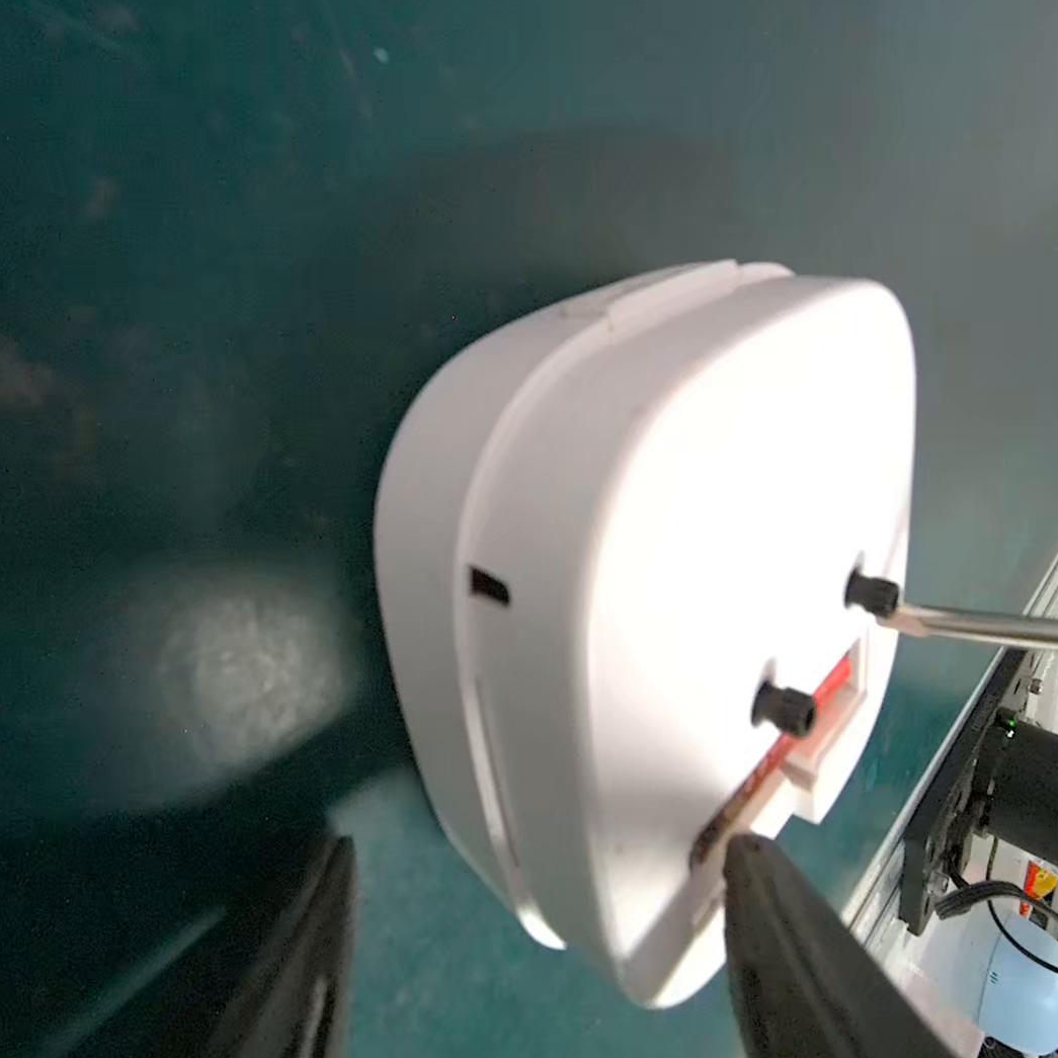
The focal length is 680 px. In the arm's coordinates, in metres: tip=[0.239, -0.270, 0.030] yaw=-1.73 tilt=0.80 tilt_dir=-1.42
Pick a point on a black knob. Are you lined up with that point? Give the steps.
Black knob: at (873, 594)
Spot straight below the gripper: (543, 877)
Offset right in the picture ≈ 0.053 m
Offset up in the picture ≈ 0.032 m
Picture right, in the arm's axes = (cos(yaw), sin(yaw)) = (cos(-1.73), sin(-1.73)) = (-0.159, -0.987)
Picture up, in the arm's axes = (-sin(yaw), cos(yaw)) = (0.987, -0.159)
Move = offset right · picture right + offset up · picture up = 0.053 · (-0.159, -0.987) + 0.032 · (0.987, -0.159) = (0.023, -0.057) m
Goal = tip + move = (0.239, -0.270) + (0.023, -0.057) = (0.262, -0.327) m
Distance to move = √(0.023² + (-0.057)²) = 0.061 m
Lined up (within 0.02 m)? 0.061 ≥ 0.02, so no
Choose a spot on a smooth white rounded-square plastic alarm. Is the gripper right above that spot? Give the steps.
Smooth white rounded-square plastic alarm: at (680, 531)
Spot straight below the gripper: (543, 877)
Offset right in the picture ≈ 0.003 m
Offset up in the picture ≈ 0.051 m
Picture right, in the arm's axes = (cos(yaw), sin(yaw)) = (cos(-1.73), sin(-1.73)) = (-0.159, -0.987)
Picture up, in the arm's axes = (-sin(yaw), cos(yaw)) = (0.987, -0.159)
Move = offset right · picture right + offset up · picture up = 0.003 · (-0.159, -0.987) + 0.051 · (0.987, -0.159) = (0.050, -0.011) m
Goal = tip + move = (0.239, -0.270) + (0.050, -0.011) = (0.289, -0.281) m
Distance to move = √(0.050² + (-0.011)²) = 0.051 m
Lined up (within 0.02 m)? 0.051 ≥ 0.02, so no
